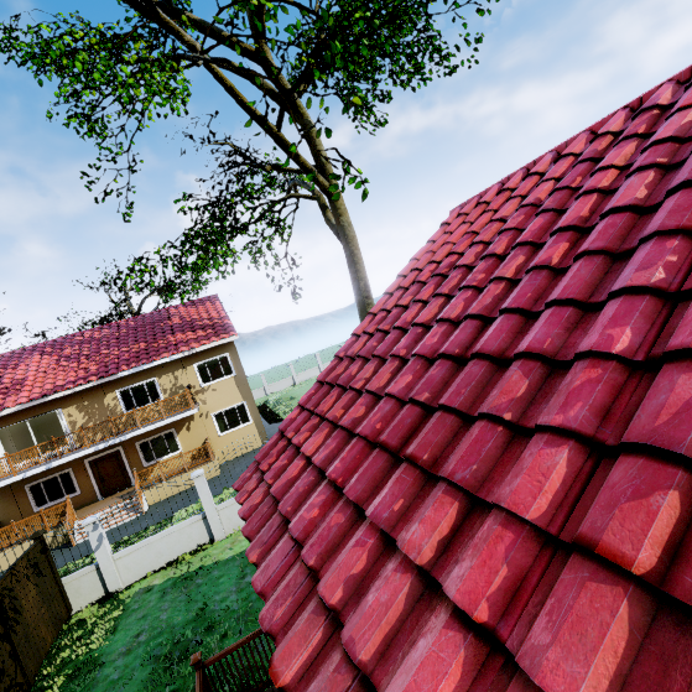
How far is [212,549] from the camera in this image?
13046 mm

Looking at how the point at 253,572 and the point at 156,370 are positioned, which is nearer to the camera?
the point at 253,572

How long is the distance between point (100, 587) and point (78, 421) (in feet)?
36.8

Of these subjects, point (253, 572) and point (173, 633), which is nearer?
point (173, 633)

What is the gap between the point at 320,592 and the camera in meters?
2.66

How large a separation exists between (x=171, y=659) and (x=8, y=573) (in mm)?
4762

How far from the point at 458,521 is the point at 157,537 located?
44.8ft

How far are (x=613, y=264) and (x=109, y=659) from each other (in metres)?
12.5

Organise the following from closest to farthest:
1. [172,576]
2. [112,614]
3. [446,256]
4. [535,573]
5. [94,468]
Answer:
1. [535,573]
2. [446,256]
3. [112,614]
4. [172,576]
5. [94,468]

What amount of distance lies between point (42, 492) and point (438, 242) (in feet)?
77.2

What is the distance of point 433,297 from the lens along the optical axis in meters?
4.97

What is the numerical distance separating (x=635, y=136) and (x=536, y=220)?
1.17 meters

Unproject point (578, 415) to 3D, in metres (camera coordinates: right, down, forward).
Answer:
(1.19, 0.35, 1.99)

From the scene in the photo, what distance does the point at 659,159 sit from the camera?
300cm

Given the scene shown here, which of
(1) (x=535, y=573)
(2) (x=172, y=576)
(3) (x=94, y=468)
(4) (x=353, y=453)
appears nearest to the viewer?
(1) (x=535, y=573)

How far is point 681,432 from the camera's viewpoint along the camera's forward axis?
1536 mm

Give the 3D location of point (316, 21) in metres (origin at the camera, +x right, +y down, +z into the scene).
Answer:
(-0.75, -8.35, 9.87)

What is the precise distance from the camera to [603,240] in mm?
2819

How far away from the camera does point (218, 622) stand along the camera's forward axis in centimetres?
940

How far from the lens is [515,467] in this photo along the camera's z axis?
2104 millimetres

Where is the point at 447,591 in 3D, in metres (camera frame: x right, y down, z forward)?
(0.48, 1.15, 1.91)

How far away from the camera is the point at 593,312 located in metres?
2.56

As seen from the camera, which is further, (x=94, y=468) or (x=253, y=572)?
(x=94, y=468)
